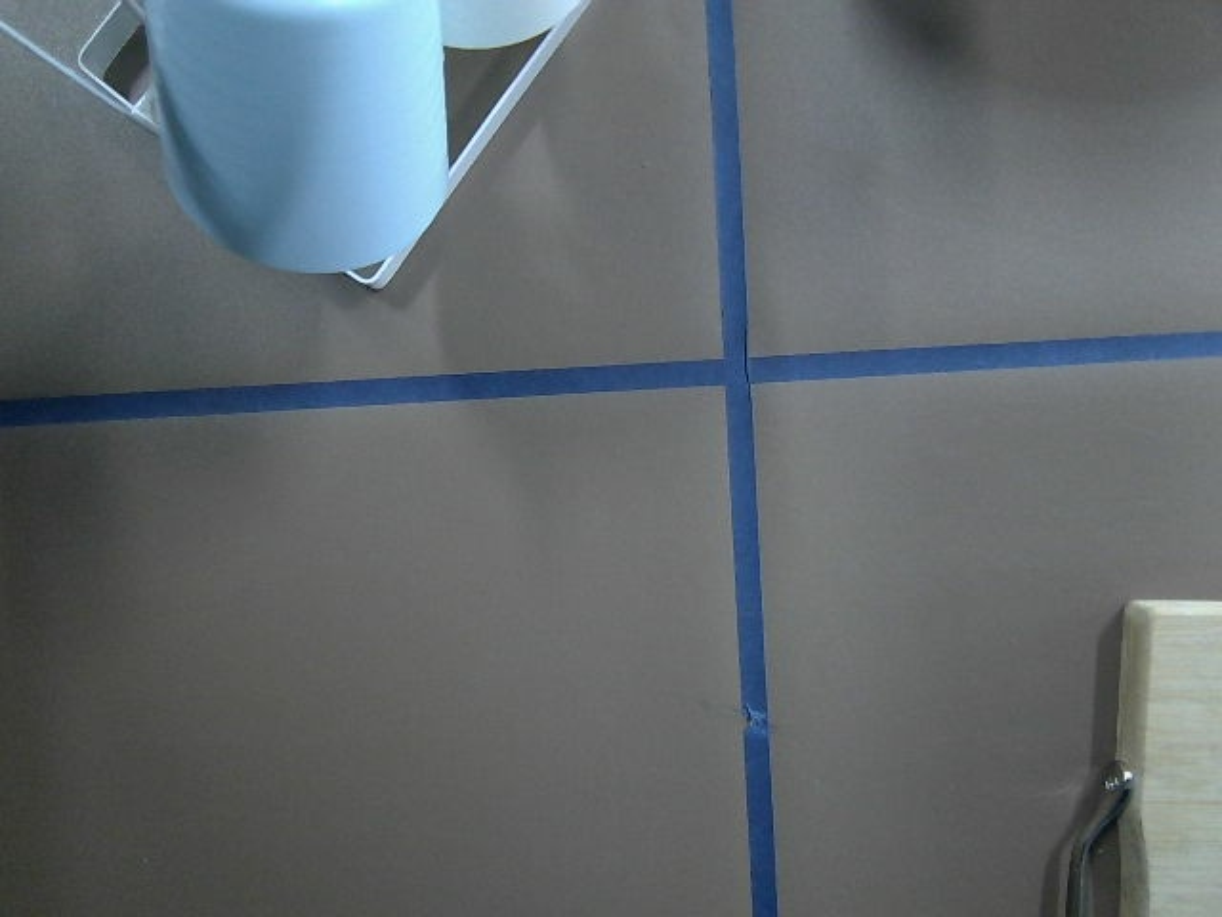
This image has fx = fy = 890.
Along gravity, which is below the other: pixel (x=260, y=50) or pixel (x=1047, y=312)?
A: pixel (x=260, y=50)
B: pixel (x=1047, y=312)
B
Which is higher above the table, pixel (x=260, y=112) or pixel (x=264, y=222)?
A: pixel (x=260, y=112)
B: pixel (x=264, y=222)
A
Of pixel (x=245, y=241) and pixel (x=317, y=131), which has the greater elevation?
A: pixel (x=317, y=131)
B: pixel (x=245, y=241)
A
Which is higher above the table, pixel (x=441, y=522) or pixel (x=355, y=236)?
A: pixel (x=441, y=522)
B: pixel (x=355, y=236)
B
